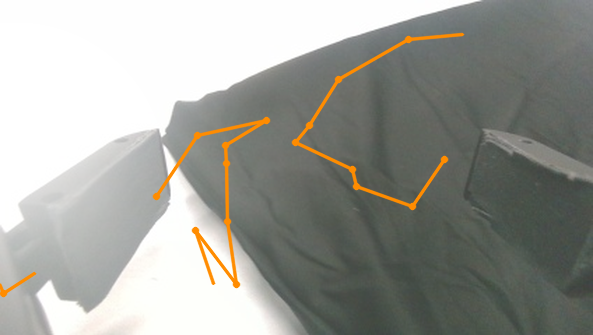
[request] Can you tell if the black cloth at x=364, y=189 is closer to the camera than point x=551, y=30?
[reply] Yep
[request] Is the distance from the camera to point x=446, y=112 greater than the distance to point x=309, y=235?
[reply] Yep
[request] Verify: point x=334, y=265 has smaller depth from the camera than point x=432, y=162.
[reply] Yep
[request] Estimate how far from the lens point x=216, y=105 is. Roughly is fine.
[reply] It's about 116mm away.
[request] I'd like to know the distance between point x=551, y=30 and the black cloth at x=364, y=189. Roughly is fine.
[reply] Somewhere around 165mm.
